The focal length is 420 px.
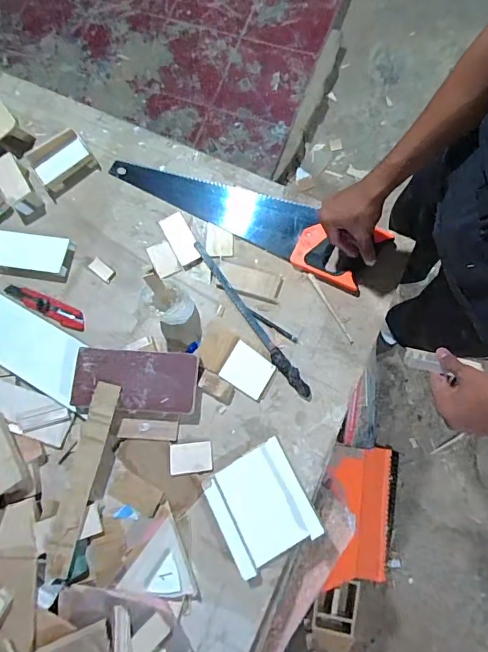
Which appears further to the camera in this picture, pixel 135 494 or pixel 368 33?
pixel 368 33

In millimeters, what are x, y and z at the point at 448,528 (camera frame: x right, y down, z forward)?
(595, 570, 1317)

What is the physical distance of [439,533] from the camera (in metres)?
1.330

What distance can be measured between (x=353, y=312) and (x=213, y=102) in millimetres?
1065

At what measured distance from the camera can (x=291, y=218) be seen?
2.378 ft

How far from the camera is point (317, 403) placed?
70.0 centimetres

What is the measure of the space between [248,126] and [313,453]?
1.105 meters

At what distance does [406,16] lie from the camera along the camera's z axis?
1430 millimetres

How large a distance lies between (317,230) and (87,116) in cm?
51.1

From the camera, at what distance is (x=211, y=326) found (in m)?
0.728

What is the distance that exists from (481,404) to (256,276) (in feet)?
1.242

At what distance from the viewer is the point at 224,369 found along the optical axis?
0.717 m

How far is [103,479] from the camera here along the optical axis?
2.381 feet

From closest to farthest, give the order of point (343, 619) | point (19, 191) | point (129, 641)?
1. point (129, 641)
2. point (19, 191)
3. point (343, 619)

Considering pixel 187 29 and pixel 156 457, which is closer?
pixel 156 457

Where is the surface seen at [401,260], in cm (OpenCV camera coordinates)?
(26.8, -11.3, 70.1)

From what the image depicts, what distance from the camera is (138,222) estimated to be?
77.0 centimetres

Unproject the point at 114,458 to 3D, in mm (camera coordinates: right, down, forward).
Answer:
(-203, 202, 727)

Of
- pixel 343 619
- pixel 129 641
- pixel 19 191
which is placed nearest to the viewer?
pixel 129 641

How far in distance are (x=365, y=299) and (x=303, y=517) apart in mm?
341

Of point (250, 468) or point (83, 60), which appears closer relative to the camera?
point (250, 468)

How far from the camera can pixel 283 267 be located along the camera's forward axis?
72.3 centimetres

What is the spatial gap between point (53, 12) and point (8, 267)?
1.295 m
